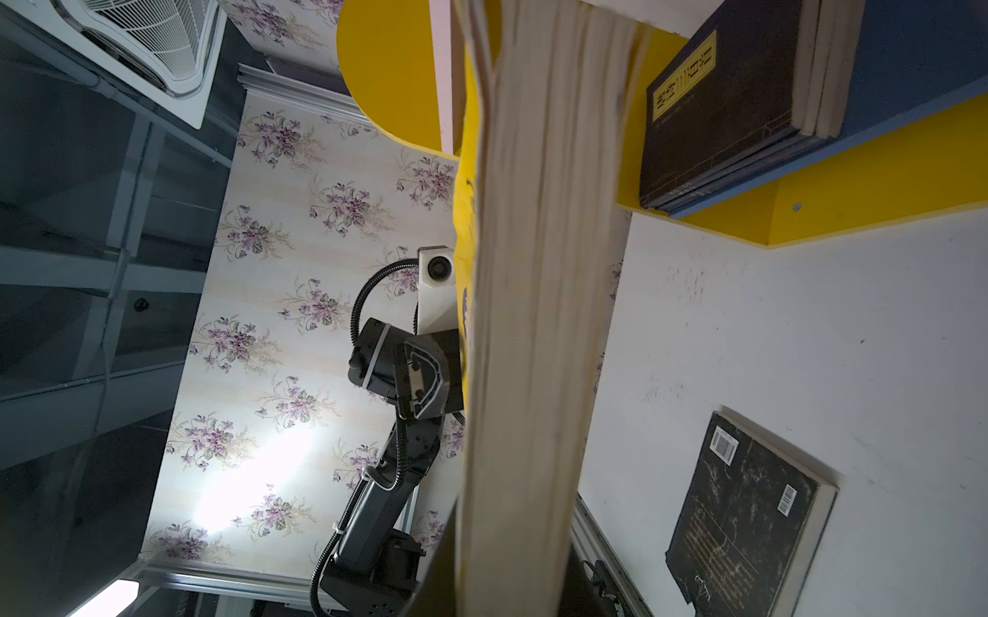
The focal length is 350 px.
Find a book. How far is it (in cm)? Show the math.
Pixel: (763, 493)
Opposite edges: (684, 501), (815, 548)
Size in pixels = √((815 - 684)² + (548 - 501)²) = 139 px
Physical size ≈ 14.7 cm
Depth = focal length × physical size / size in pixels = 350 × 14.7 / 139 = 37.0 cm
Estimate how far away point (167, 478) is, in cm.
77.0
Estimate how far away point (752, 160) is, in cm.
25.9
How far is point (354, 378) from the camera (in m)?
0.391
